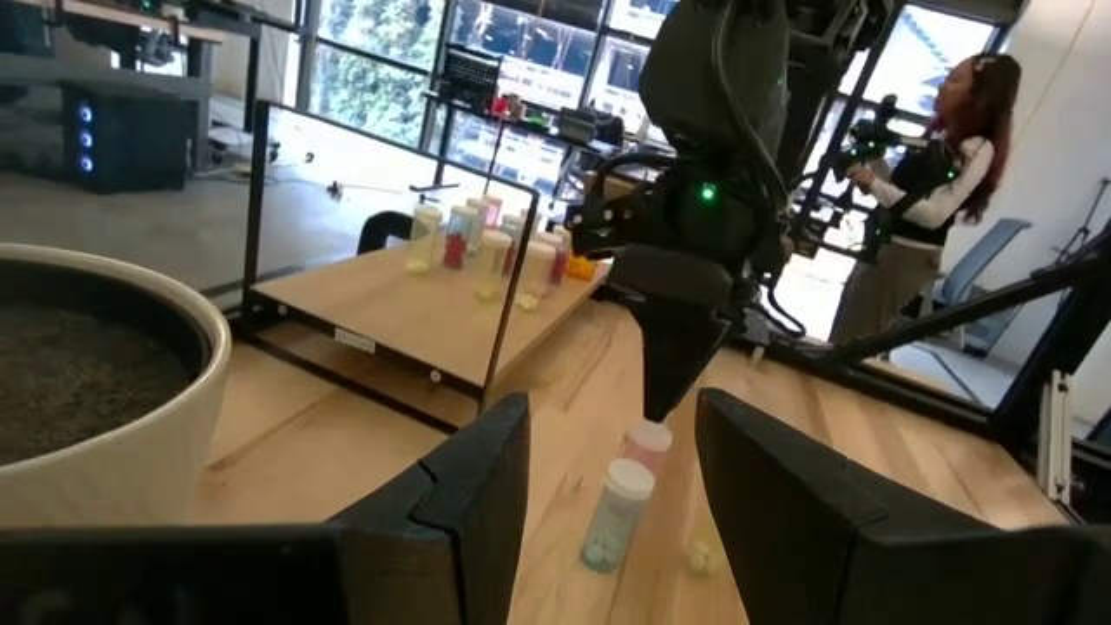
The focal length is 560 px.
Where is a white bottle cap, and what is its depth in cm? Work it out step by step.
Position in the image: (631, 480)
Edge pixels: (607, 468), (651, 490)
Size in pixels = sqrt((651 - 607)^2 + (490 - 468)^2) = 49 px
Real size: about 2.6 cm
Depth = focal length * real size / size in pixels = 560 * 2.6 / 49 = 29.7 cm
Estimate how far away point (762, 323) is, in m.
0.795
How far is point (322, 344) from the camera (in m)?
0.457
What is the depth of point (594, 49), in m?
3.464
